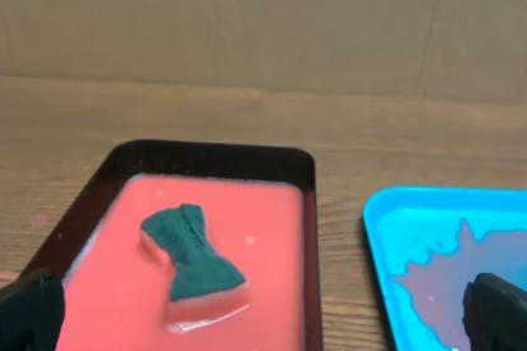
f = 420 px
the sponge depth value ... 265 millimetres
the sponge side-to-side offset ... left: 36 millimetres
